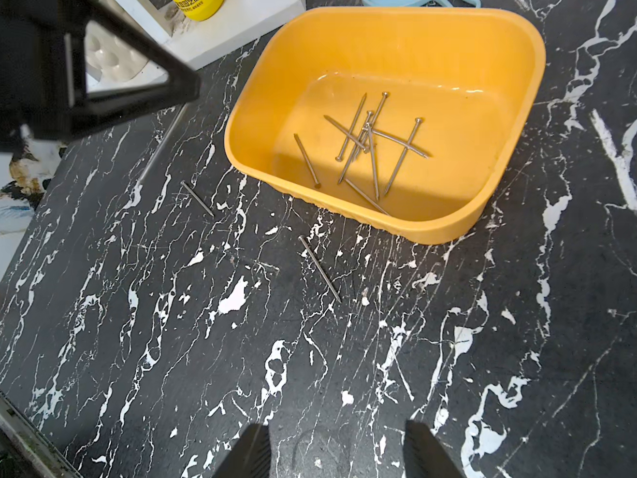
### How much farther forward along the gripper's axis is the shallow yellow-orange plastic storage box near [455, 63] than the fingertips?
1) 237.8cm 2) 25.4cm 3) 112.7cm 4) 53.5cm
2) 25.4cm

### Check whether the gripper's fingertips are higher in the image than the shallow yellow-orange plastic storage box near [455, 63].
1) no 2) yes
1) no

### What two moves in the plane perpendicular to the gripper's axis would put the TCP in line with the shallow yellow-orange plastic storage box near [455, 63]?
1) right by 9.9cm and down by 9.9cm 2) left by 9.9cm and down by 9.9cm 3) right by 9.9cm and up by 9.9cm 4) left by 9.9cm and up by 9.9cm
3) right by 9.9cm and up by 9.9cm

